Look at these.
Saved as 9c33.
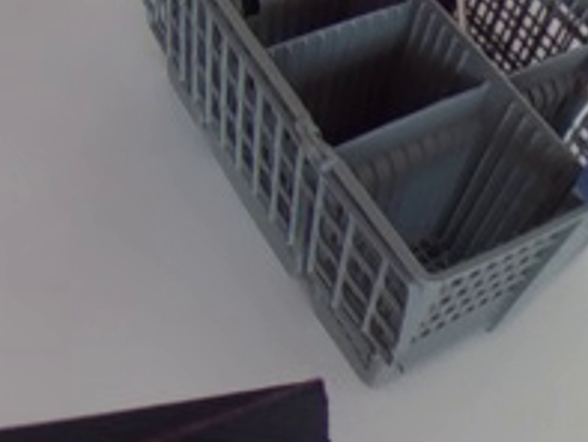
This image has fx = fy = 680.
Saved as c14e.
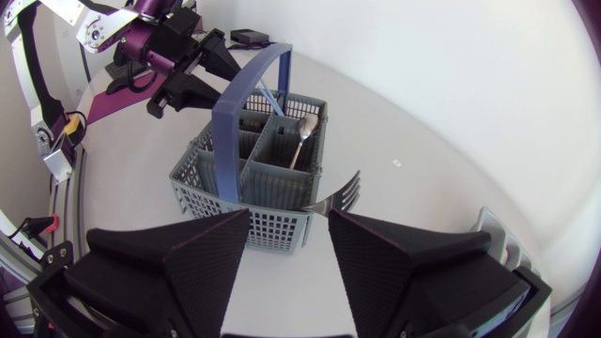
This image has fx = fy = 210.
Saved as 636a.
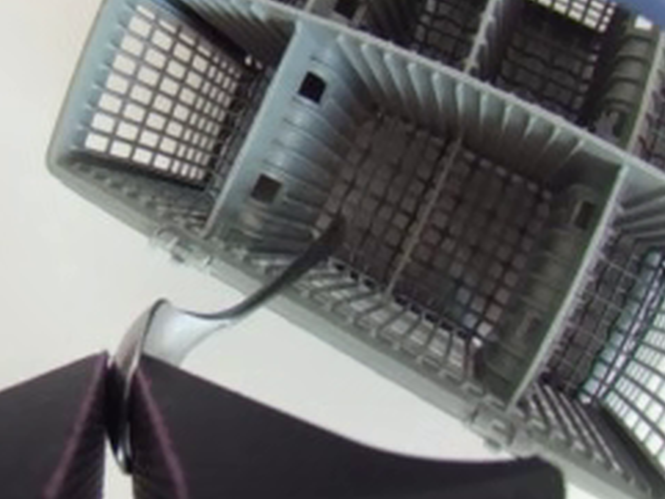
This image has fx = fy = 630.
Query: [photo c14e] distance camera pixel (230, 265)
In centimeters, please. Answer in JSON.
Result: {"answer_cm": 9.4}
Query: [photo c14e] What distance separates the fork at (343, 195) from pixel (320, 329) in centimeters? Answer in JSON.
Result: {"answer_cm": 18.1}
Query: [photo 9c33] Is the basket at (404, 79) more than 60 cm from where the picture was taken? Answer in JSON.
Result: {"answer": false}
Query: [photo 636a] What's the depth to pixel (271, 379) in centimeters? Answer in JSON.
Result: {"answer_cm": 28.9}
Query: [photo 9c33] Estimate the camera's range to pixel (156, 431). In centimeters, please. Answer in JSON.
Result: {"answer_cm": 7.0}
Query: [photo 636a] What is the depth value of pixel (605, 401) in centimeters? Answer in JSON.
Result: {"answer_cm": 24.7}
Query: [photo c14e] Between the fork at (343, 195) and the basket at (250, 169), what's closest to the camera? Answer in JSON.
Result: {"answer": "fork"}
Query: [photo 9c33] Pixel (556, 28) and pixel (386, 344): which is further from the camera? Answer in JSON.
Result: {"answer": "pixel (556, 28)"}
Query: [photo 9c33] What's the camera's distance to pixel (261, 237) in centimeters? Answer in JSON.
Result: {"answer_cm": 32.8}
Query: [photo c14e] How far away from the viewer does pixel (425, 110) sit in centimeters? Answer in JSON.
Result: {"answer_cm": 57.3}
